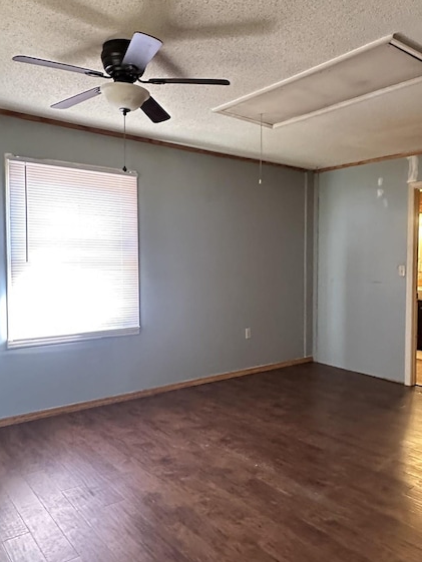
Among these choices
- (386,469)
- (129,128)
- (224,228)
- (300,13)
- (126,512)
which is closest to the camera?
(300,13)

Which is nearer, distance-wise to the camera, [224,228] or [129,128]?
[129,128]

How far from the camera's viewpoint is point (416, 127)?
12.4 feet

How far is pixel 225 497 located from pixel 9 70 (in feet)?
9.43

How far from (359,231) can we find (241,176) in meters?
1.57

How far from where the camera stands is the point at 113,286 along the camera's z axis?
4199mm

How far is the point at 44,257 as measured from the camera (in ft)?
12.4

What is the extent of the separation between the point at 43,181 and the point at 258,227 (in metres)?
2.52

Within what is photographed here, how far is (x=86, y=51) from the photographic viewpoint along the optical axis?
2.46 m

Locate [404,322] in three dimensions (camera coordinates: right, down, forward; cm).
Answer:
(214, 45, 482)

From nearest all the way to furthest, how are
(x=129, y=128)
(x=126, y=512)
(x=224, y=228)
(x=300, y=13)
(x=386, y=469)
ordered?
1. (x=300, y=13)
2. (x=126, y=512)
3. (x=386, y=469)
4. (x=129, y=128)
5. (x=224, y=228)

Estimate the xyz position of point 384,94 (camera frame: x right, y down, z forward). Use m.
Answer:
(1.18, -1.27, 2.98)

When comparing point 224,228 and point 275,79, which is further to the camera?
point 224,228

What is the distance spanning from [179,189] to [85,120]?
3.94ft

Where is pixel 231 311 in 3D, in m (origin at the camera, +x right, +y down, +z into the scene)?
(0.23, 0.35, 5.09)

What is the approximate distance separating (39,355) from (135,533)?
80.2 inches

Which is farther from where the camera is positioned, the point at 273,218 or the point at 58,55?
the point at 273,218

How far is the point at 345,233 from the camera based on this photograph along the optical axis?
546cm

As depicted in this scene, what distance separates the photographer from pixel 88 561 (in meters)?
2.01

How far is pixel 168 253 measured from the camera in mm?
4570

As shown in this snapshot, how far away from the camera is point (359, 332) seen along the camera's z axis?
532 cm

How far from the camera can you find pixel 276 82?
2851mm

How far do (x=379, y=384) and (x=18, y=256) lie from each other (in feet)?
12.7
